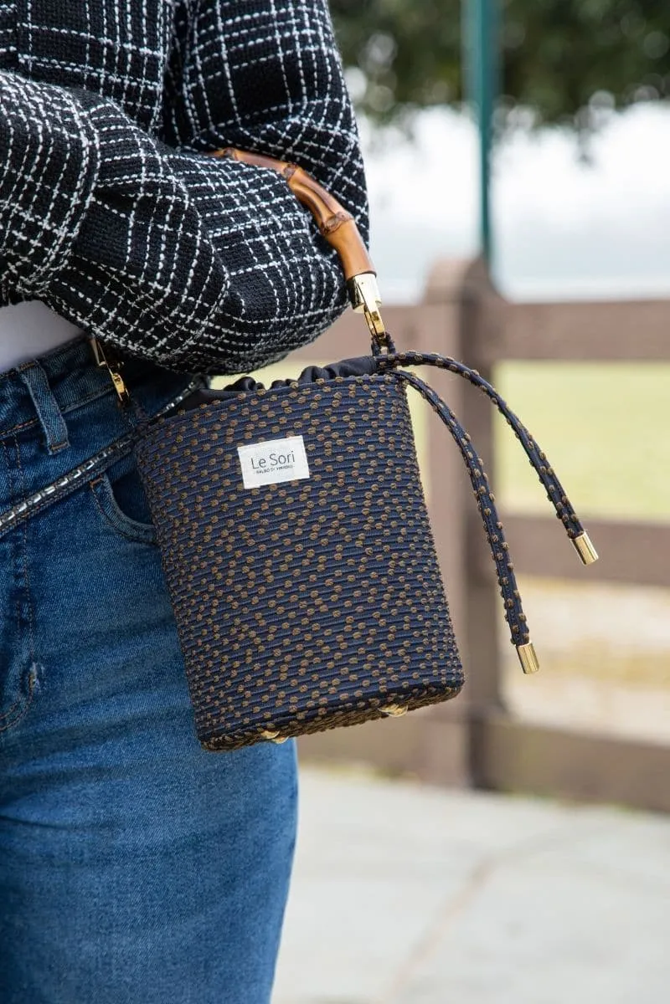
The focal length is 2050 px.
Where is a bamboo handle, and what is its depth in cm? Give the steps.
Location: (332, 233)
Endpoints: (233, 146), (386, 345)
Span in pixels = sqrt((386 - 233)^2 + (345 - 146)^2) = 251 px
Actual span: about 15.2 cm
Depth = focal length * actual span / span in pixels = 2050 * 15.2 / 251 = 124.1 cm
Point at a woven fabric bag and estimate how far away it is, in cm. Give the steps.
Location: (316, 532)
Endpoints: (300, 733), (336, 202)
Span in pixels = sqrt((336 - 300)^2 + (733 - 202)^2) = 532 px
Actual span: about 29.6 cm
Depth = focal length * actual span / span in pixels = 2050 * 29.6 / 532 = 114.1 cm
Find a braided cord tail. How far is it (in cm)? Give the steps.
Location: (488, 521)
Endpoints: (413, 373), (537, 668)
Span in pixels = sqrt((537 - 413)^2 + (668 - 373)^2) = 320 px
Actual span: about 18.7 cm
Depth = focal length * actual span / span in pixels = 2050 * 18.7 / 320 = 119.8 cm
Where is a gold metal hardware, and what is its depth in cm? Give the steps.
Location: (110, 371)
Endpoints: (91, 337), (127, 402)
Span in pixels = sqrt((127 - 91)^2 + (402 - 337)^2) = 74 px
Actual span: about 4.3 cm
Depth = focal length * actual span / span in pixels = 2050 * 4.3 / 74 = 119.1 cm
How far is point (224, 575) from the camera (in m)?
1.142
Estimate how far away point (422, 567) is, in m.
1.168
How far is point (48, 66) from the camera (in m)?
1.171
